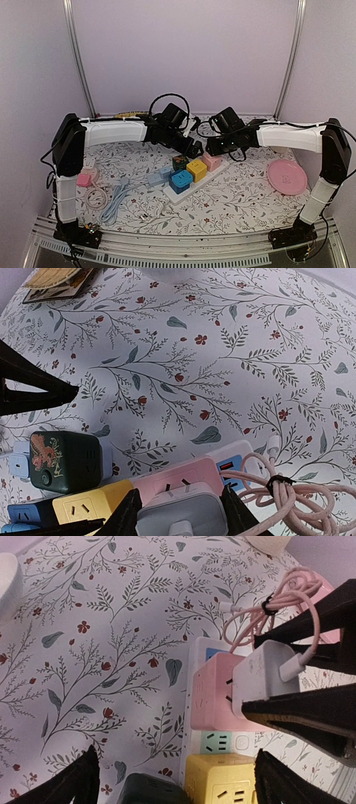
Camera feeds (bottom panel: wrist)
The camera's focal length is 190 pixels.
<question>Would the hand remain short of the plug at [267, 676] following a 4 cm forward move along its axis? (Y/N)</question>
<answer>N.</answer>
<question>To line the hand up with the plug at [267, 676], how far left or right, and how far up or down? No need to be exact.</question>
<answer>5 cm to the right, 4 cm up.</answer>
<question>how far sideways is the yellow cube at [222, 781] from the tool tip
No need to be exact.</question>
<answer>3 cm to the right.</answer>
